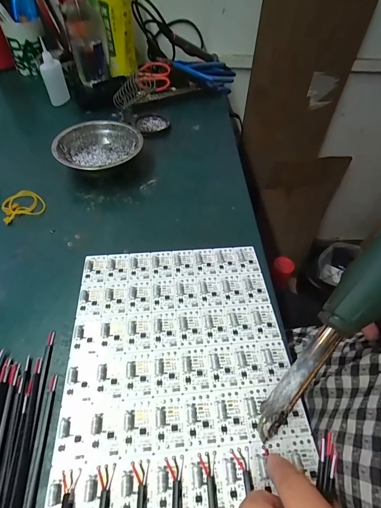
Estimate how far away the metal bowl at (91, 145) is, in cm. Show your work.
Opposite edges: (51, 145), (142, 145)
Real size ≈ 14.0 cm
Size in pixels = 142 - 51 = 91 px
Focal length ≈ 280 px
Distance from the camera = focal length × real size / size in pixels = 280 × 14.0 / 91 = 43.1 cm
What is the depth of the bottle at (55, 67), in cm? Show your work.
Opposite edges: (40, 36), (60, 106)
Real size ≈ 13.3 cm
Size in pixels = √((60 - 40)² + (106 - 36)²) = 73 px
Distance from the camera = focal length × real size / size in pixels = 280 × 13.3 / 73 = 51.0 cm
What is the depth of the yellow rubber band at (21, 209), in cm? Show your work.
Opposite edges: (3, 218), (46, 204)
Real size ≈ 6.1 cm
Size in pixels = √((46 - 3)² + (218 - 204)²) = 45 px
Distance from the camera = focal length × real size / size in pixels = 280 × 6.1 / 45 = 38.0 cm
